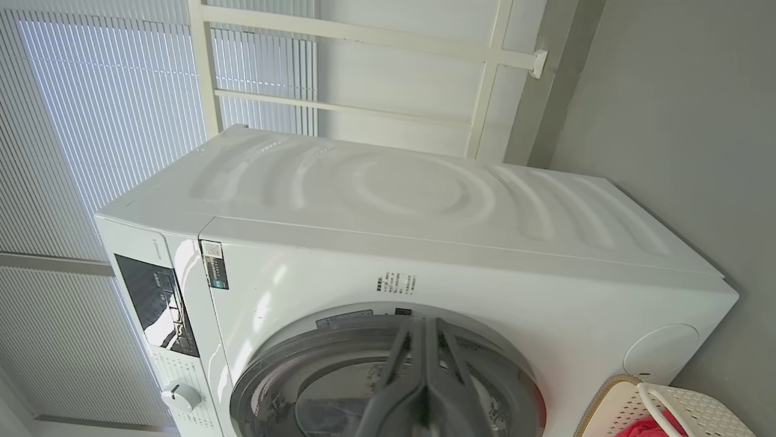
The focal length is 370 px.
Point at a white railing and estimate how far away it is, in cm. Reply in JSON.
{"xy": [489, 53], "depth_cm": 102.2}
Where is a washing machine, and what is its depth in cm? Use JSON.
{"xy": [296, 240], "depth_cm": 42.8}
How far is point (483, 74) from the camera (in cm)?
107.2
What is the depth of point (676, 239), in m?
0.544
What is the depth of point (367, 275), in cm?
43.2
